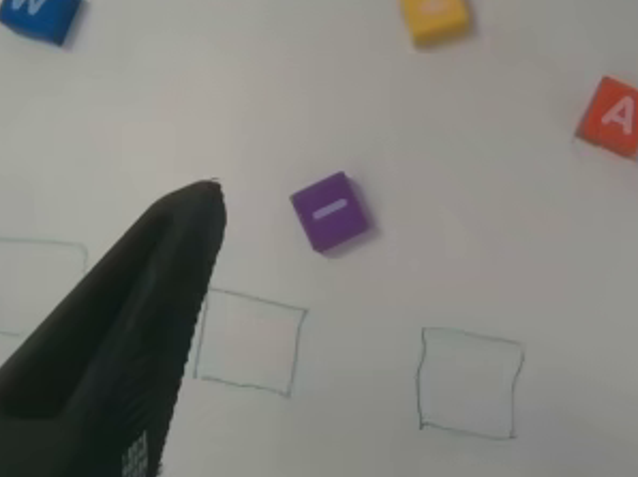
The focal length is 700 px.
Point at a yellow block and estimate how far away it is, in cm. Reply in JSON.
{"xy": [437, 18], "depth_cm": 34.8}
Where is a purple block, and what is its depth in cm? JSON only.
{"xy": [328, 208], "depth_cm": 33.8}
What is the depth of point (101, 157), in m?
0.362
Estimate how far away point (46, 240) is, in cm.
35.8
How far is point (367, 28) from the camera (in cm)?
36.5
